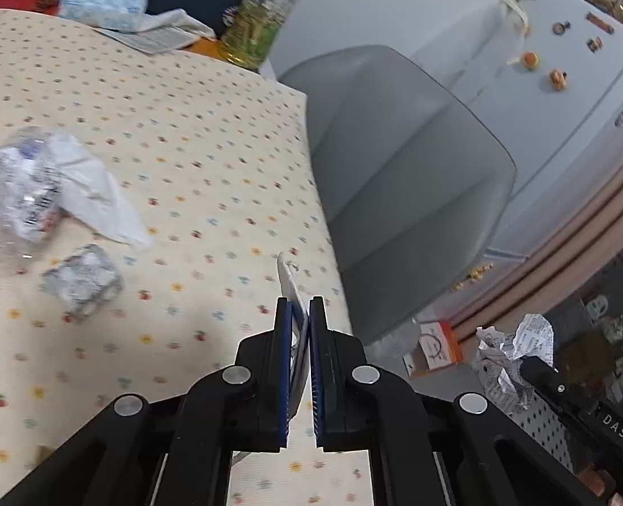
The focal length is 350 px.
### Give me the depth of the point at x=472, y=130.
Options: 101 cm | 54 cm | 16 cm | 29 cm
54 cm

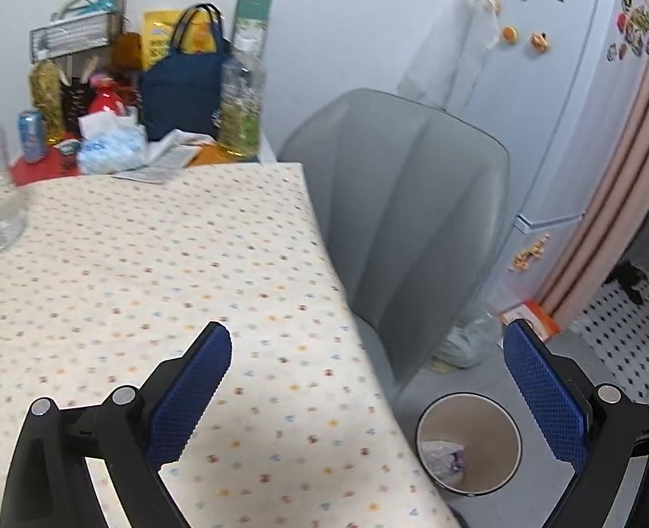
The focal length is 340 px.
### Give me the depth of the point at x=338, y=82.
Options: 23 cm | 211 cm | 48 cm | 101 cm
101 cm

